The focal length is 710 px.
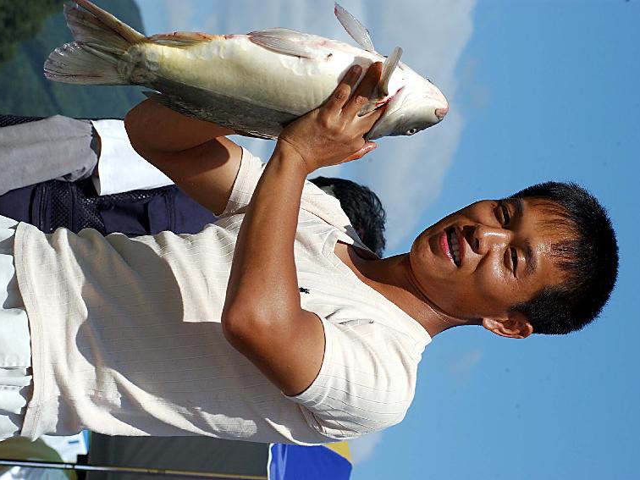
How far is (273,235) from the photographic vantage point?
1.92 meters

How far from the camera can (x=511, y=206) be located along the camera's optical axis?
2.74 metres

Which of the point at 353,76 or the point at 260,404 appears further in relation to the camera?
the point at 260,404

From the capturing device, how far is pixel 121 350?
2.15 metres

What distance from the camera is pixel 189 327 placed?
2.17 m

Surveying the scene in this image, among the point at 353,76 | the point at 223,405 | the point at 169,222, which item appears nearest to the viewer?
the point at 353,76

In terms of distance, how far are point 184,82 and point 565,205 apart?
160 cm

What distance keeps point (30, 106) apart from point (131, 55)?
272 ft

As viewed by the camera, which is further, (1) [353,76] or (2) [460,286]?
(2) [460,286]

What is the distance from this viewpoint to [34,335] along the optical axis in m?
2.05

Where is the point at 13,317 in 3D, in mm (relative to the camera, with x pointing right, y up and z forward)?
(-882, -224, 2041)

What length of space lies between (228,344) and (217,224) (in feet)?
1.84

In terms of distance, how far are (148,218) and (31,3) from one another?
7027cm

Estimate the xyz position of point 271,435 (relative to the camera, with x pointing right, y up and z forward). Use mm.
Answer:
(-158, -637, 2307)

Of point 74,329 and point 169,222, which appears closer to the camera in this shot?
point 74,329

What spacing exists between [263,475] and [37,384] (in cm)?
405

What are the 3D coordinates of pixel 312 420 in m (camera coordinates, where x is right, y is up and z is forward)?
(-0.02, -0.57, 2.24)

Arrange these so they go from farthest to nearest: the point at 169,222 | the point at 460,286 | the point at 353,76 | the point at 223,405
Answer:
the point at 169,222
the point at 460,286
the point at 223,405
the point at 353,76

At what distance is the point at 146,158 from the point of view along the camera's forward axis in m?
2.71

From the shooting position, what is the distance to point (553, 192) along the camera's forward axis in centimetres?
279

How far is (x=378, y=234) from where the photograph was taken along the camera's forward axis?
18.2 feet

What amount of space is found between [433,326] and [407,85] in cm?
110

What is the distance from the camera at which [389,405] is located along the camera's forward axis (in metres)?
2.18
